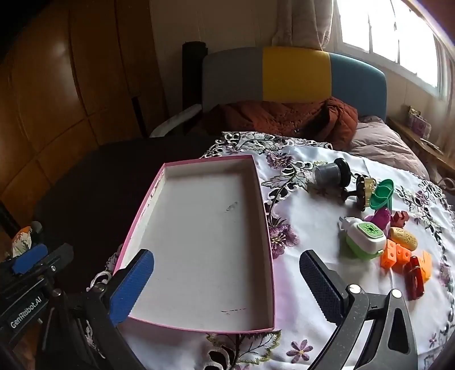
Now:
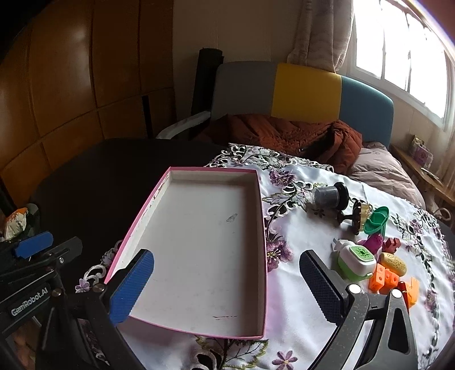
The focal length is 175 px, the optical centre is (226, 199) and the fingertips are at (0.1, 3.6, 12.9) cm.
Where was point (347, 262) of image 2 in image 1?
[356, 240]
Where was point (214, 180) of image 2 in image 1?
[210, 171]
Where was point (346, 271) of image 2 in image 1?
[356, 251]
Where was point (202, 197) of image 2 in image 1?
[199, 187]
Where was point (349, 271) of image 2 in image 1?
[359, 250]
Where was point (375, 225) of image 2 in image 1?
[381, 199]
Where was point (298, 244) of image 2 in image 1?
[302, 226]
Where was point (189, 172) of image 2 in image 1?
[184, 166]
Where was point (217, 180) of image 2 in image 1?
[213, 170]
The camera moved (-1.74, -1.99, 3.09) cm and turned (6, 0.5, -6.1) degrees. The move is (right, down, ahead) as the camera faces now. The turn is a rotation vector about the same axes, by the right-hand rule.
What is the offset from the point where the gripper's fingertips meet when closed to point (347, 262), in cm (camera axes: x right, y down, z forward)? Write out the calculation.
In image 1: (356, 240)
Lens distortion: too large to triangulate
Depth ≈ 18.7 cm
Right of the camera ≈ 16.6 cm
Down from the camera ≈ 8.7 cm
From the fingertips = (right, down, depth) − fingertips = (16.6, 8.7, 18.7) − (0.1, 3.6, 12.9) = (16.5, 5.1, 5.8) cm
Between the fingers? no
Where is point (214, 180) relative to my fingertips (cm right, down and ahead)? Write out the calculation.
In image 1: (210, 171)
Lens distortion: small
With the camera's turn undone = (210, 171) rotated by (-6, -0.5, 6.1) degrees = (211, 188)
Parallax in y = 188 − 180 = 8 px, too small to triangulate
Depth ≈ 36.1 cm
Right of the camera = (x − centre x) × depth / focal length = (214 − 226) × 36.1 / 175 = -2.5 cm
Down from the camera = (y − centre y) × depth / focal length = (180 − 199) × 36.1 / 175 = -3.9 cm
From the fingertips = (right, down, depth) − fingertips = (-2.5, -3.9, 36.1) − (0.1, 3.6, 12.9) = (-2.6, -7.5, 23.2) cm
Between the fingers? no
